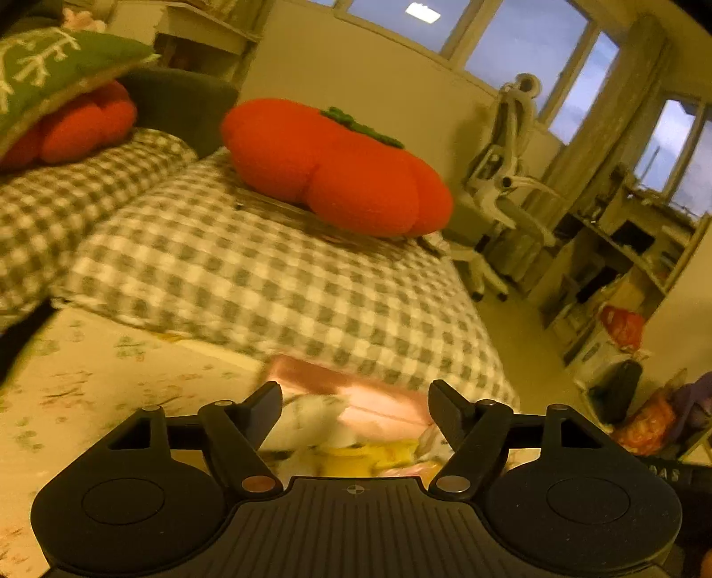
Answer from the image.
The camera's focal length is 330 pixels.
Which has the larger distance to the camera, the spot at pixel (579, 383) or the spot at pixel (309, 364)? -> The spot at pixel (579, 383)
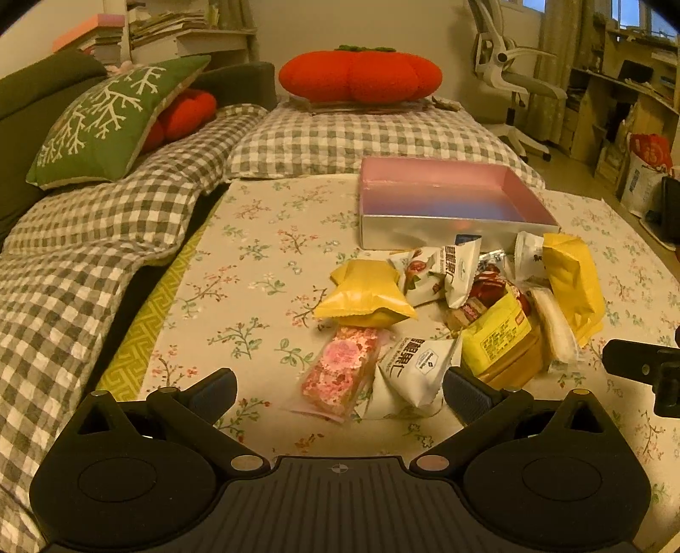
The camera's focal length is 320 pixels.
Which has the larger distance to the camera, the spot at pixel (505, 251) or the spot at pixel (550, 171)? -> The spot at pixel (550, 171)
